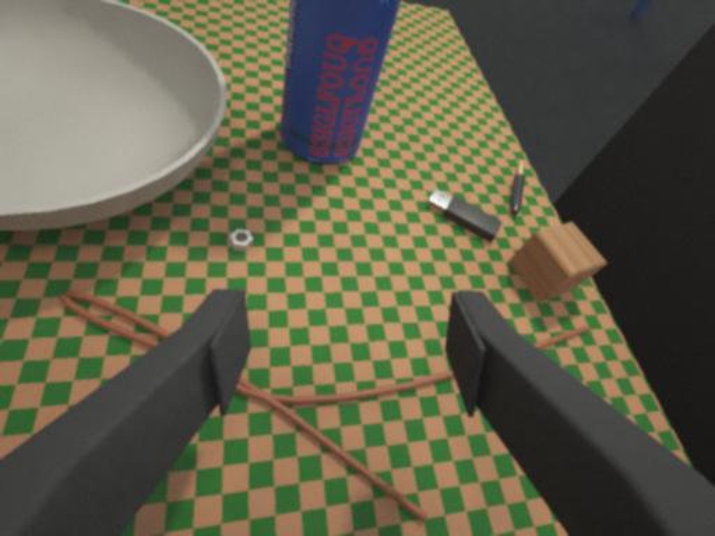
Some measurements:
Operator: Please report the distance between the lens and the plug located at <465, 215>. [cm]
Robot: 25.3 centimetres
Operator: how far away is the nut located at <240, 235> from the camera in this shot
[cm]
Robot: 21.4 centimetres
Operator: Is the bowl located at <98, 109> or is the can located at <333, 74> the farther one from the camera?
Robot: The bowl
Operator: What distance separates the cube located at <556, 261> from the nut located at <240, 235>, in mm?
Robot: 167 millimetres
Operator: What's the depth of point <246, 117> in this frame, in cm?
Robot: 27.0 centimetres
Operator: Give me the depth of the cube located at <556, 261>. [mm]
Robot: 217 millimetres
